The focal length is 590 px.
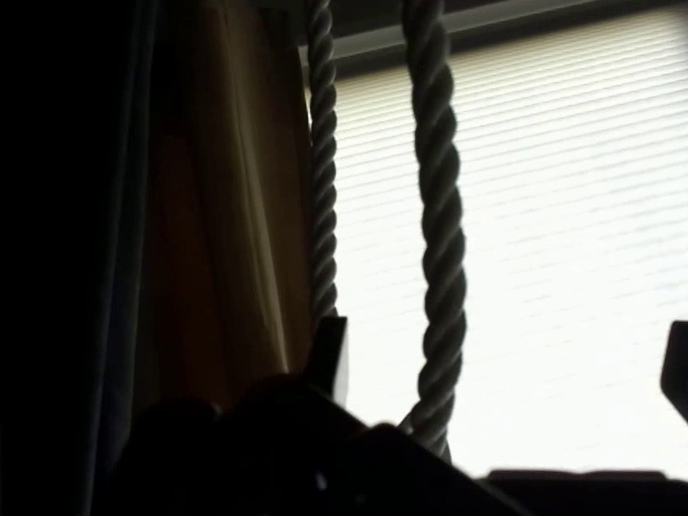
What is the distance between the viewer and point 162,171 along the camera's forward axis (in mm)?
748

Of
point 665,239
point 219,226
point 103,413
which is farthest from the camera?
point 665,239

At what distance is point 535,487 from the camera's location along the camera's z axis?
90 mm

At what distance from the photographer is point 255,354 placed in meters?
0.705

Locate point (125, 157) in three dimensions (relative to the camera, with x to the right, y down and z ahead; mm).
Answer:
(-145, -67, 409)

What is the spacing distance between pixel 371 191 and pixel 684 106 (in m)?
0.497

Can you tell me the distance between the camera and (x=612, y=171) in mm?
859

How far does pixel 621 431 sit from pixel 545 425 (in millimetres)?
102

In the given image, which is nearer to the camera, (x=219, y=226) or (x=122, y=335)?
(x=122, y=335)

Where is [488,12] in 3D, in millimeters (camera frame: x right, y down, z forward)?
(230, -389, 924)

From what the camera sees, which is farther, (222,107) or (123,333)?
(222,107)

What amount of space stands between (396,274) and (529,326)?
0.207 meters

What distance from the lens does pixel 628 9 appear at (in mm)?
916

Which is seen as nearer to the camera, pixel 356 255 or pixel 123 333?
pixel 123 333

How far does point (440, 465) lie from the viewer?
0.087 m

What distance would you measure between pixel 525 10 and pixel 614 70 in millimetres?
172

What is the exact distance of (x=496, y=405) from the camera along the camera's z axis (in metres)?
0.805

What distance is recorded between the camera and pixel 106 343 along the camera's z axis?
374 mm

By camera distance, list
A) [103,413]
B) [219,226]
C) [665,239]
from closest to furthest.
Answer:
[103,413] < [219,226] < [665,239]

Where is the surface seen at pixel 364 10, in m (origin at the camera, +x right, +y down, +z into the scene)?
(0.033, -0.394, 0.944)

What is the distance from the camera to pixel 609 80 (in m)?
0.893

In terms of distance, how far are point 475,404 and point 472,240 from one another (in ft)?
0.786

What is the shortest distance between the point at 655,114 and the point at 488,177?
10.78 inches
